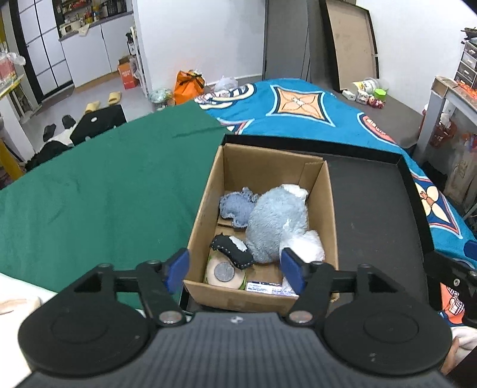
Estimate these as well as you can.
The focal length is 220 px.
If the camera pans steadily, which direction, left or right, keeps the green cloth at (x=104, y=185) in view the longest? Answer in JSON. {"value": "left"}
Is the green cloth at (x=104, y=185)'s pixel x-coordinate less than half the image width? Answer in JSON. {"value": "yes"}
